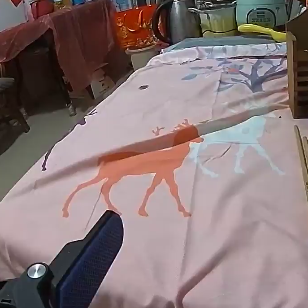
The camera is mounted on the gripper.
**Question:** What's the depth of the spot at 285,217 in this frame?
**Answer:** The spot at 285,217 sits about 26.0 centimetres away.

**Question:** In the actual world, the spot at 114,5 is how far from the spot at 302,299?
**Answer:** 249.6 centimetres

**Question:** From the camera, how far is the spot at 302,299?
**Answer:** The depth is 18.0 centimetres.

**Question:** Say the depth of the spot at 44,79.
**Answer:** The depth is 243.8 centimetres.

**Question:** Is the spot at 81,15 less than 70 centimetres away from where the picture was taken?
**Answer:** Nope

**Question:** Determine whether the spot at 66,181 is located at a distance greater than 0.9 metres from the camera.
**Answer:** Nope

